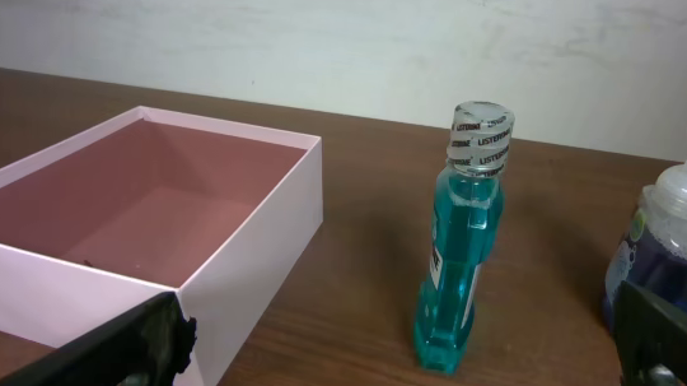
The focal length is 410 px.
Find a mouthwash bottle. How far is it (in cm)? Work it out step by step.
Pixel: (468, 200)
Endpoints: (432, 232), (492, 242)
Apparent span = sqrt((492 - 432)^2 + (242 - 232)^2) = 61 px
Physical span ≈ 3.2 cm
Distance = focal length * physical span / apparent span = 410 * 3.2 / 61 = 21.5 cm
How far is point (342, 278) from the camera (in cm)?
34.6
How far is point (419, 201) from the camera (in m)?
0.453
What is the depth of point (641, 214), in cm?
28.7
